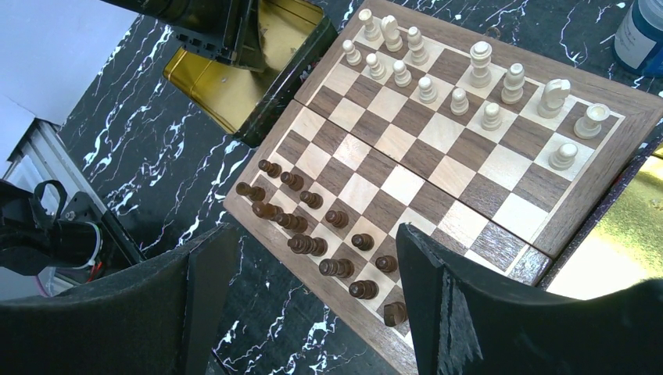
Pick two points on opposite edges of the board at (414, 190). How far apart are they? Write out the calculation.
Real size ≈ 28.3 cm
Opposite edges: (329, 306), (519, 49)
Size in pixels = sqrt((519 - 329)^2 + (306 - 49)^2) = 320 px
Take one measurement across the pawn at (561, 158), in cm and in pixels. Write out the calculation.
Real size ≈ 2.3 cm
Opposite edges: (552, 166), (576, 147)
Size in pixels = sqrt((576 - 552)^2 + (166 - 147)^2) = 31 px
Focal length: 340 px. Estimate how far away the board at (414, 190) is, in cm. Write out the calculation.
Distance from the camera = focal length * real size / size in pixels = 340 * 28.3 / 320 = 30.1 cm
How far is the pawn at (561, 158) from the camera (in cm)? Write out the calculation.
Distance from the camera = focal length * real size / size in pixels = 340 * 2.3 / 31 = 25.2 cm
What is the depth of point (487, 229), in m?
0.270
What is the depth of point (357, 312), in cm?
29.5
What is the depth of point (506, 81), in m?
0.265
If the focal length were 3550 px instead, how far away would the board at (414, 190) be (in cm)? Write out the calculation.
Distance from the camera = focal length * real size / size in pixels = 3550 * 28.3 / 320 = 314.0 cm
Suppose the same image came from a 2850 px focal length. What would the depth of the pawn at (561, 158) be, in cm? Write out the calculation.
Distance from the camera = focal length * real size / size in pixels = 2850 * 2.3 / 31 = 211.5 cm
